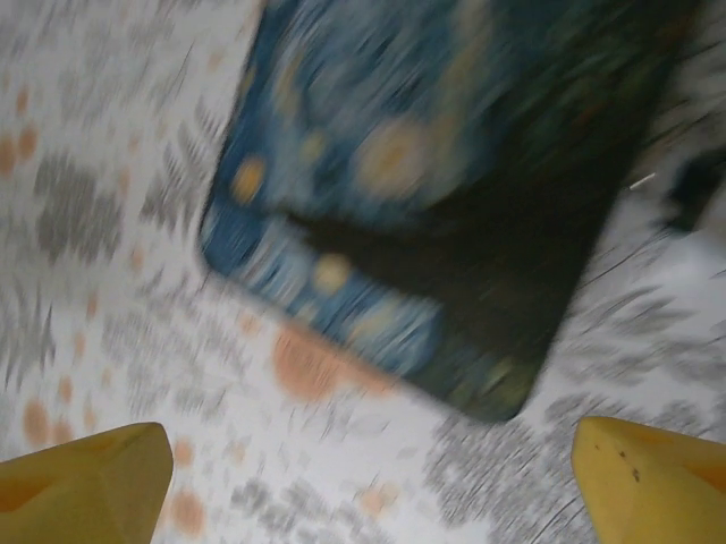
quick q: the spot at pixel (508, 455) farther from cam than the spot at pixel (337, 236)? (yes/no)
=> yes
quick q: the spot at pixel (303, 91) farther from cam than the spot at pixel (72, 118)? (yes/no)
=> no
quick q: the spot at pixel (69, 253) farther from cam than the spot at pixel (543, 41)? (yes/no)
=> yes
